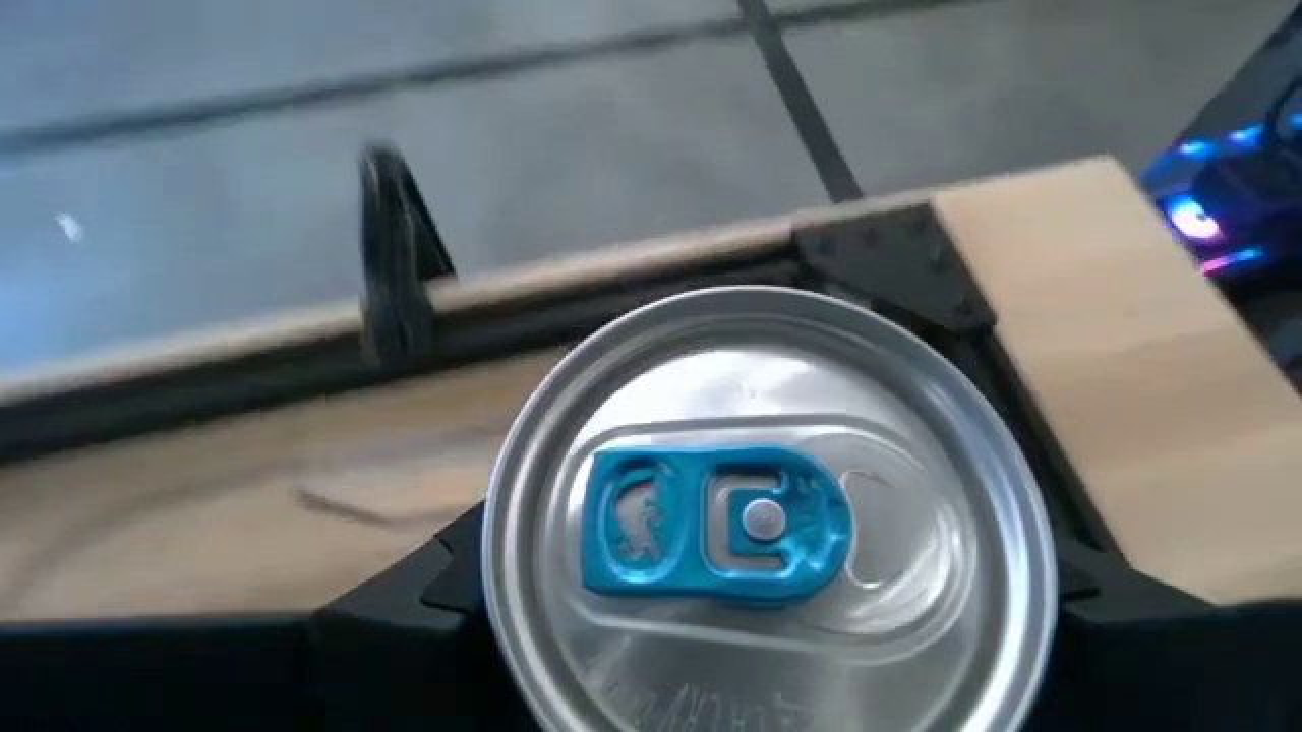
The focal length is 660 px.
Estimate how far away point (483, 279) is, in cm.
26.0
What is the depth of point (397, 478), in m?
0.236
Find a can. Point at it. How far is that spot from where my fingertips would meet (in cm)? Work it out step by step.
Where the fingertips would meet: at (728, 480), depth ~ 10.9 cm
Can: at (770, 566), depth ~ 6.7 cm
Ahead = object depth - fingertip depth = 6.7 - 10.9 = -4.2 cm
Right of the fingertips ~ 0.0 cm
Down from the fingertips ~ 0.2 cm
Total distance = sqrt(ahead**2 + right**2 + down**2) = sqrt((-4.2)**2 + 0.0**2 + 0.2**2) = 4.2 cm
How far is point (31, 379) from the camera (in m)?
0.245
